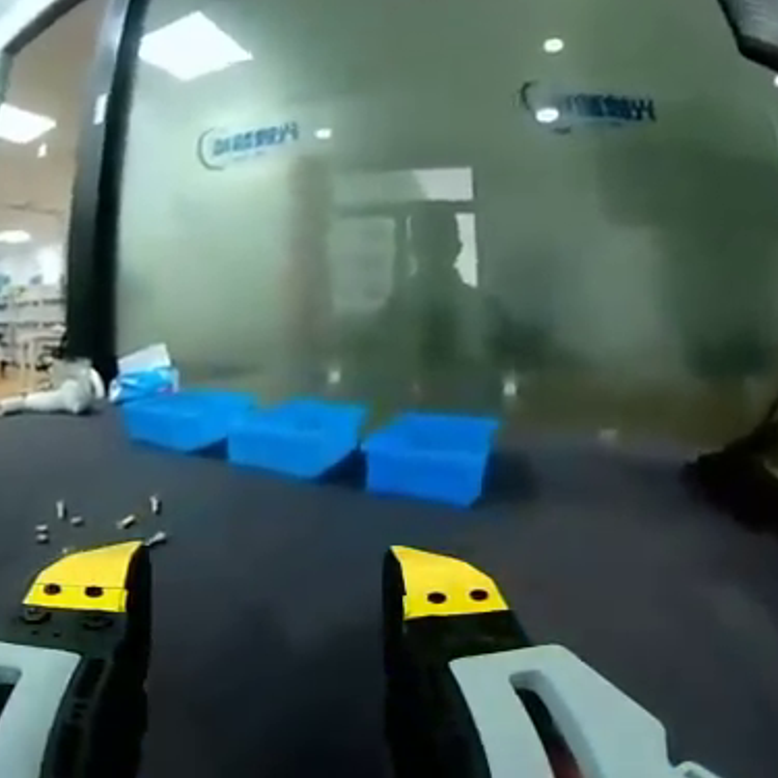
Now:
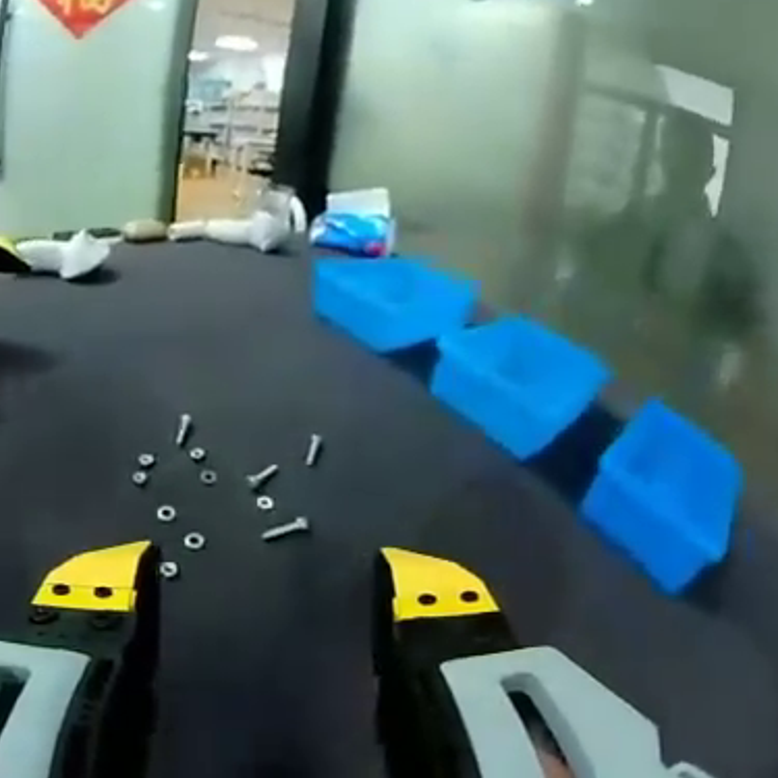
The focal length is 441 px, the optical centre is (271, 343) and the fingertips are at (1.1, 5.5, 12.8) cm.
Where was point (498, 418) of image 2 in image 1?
[288, 458]
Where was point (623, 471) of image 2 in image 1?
[389, 447]
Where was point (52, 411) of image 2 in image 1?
out of view
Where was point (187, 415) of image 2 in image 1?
[61, 502]
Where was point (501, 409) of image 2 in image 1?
[290, 451]
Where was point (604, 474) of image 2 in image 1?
[371, 453]
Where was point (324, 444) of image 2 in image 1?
[161, 502]
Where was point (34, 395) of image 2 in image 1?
out of view
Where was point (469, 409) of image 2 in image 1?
[263, 461]
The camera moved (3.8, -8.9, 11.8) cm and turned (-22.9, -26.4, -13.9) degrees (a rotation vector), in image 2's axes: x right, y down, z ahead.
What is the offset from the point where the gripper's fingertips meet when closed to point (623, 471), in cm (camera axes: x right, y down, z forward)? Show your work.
Same point in image 1: (389, 447)
Lens distortion: too large to triangulate
Depth by eye ≈ 21.0 cm
Right of the camera ≈ 23.0 cm
Down from the camera ≈ 8.4 cm
From the fingertips = (right, down, depth) - fingertips = (23.0, 8.4, 21.0) - (1.1, 5.5, 12.8) = (21.9, 2.9, 8.2) cm
Between the fingers? no
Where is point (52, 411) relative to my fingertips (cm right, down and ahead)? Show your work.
Same point in image 1: out of view, so can't triangulate
Depth by eye ≈ 28.0 cm
Right of the camera ≈ -15.3 cm
Down from the camera ≈ 4.8 cm
From the fingertips = (right, down, depth) - fingertips = (-15.3, 4.8, 28.0) - (1.1, 5.5, 12.8) = (-16.4, -0.7, 15.2) cm
Between the fingers? no
